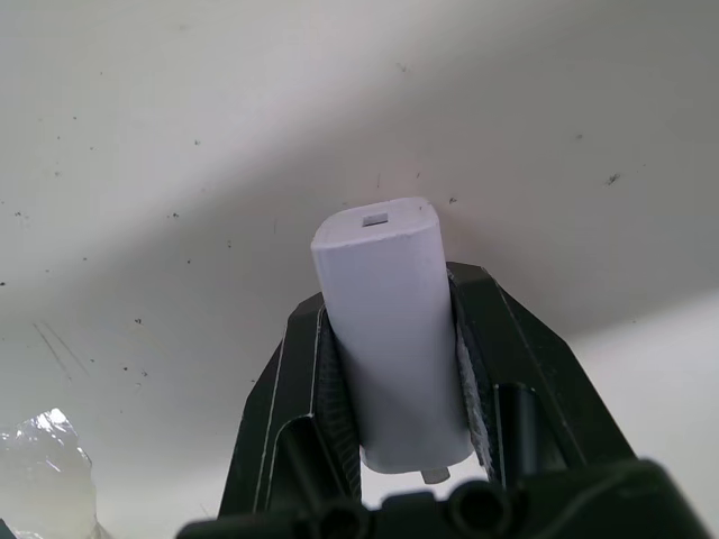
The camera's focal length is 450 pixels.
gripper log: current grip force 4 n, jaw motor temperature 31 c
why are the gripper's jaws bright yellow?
they're not, they're black

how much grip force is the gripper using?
the gripper is using 4 n of grip force.

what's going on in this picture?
a black gripper is holding a white, rounded block with a small slot in its end, above a pale surface dotted with dark specks.

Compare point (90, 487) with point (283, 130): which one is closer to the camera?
Point (283, 130)

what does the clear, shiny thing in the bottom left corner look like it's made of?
clear plastic

